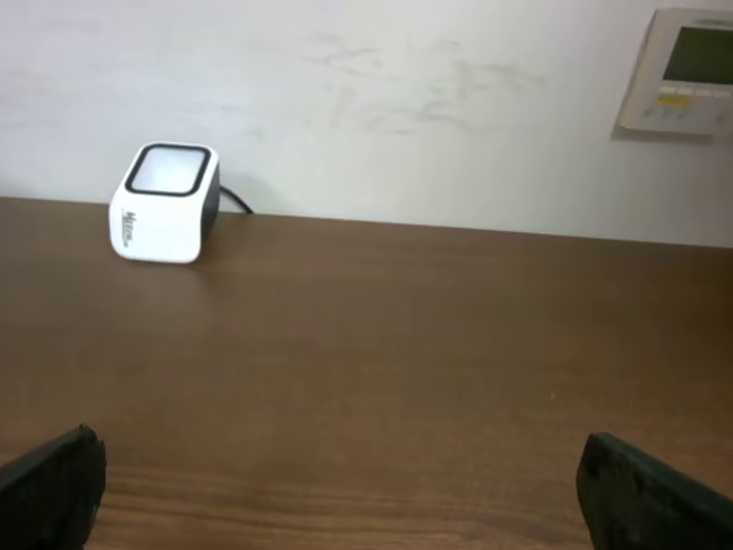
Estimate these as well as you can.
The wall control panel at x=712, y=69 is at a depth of 22.5 inches.
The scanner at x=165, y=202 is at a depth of 18.4 inches.
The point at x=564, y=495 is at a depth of 11.8 inches.
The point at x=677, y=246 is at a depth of 26.4 inches.
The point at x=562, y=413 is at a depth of 14.3 inches.
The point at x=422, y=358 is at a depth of 15.8 inches.
